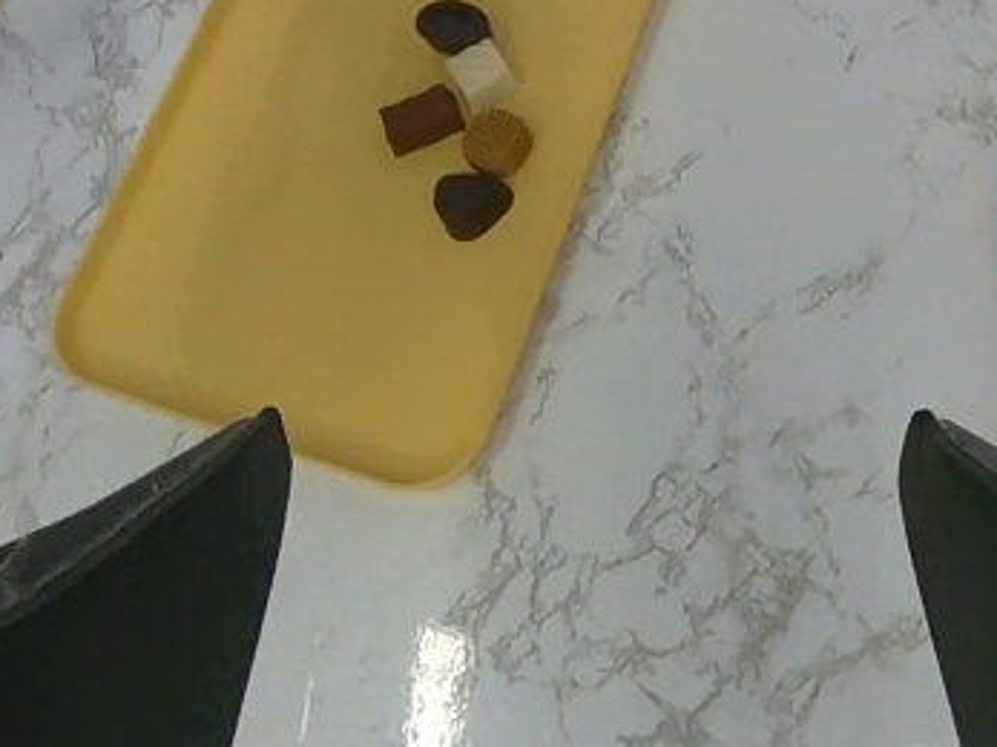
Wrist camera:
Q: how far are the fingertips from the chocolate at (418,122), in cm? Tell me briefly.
Distance from the fingertips to the chocolate at (418,122): 38.5 cm.
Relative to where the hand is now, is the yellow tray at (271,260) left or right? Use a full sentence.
In this image, the yellow tray sits on the gripper's left.
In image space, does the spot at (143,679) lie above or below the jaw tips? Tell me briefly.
The spot at (143,679) appears below the jaw tips in the 2D image.
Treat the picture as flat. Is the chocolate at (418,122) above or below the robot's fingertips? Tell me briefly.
In the picture, the chocolate at (418,122) is above the robot's fingertips.
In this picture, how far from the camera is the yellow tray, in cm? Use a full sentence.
Looking through the camera, the yellow tray is about 51.3 cm away.
